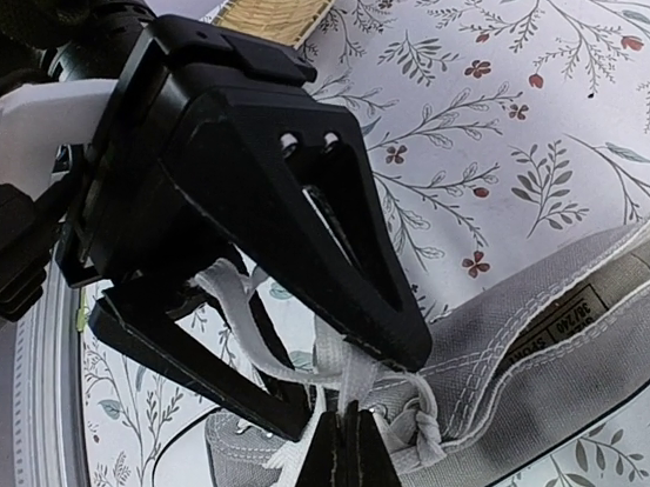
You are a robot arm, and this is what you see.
1. If the grey shoe at [550, 349] were knocked straight sideways toward the farther of the photo's left and right edges, which edge would it head for, left or right?
left
2. Scanning the image from right to left, would you reach the grey shoe at [550, 349] after or before the gripper?
before
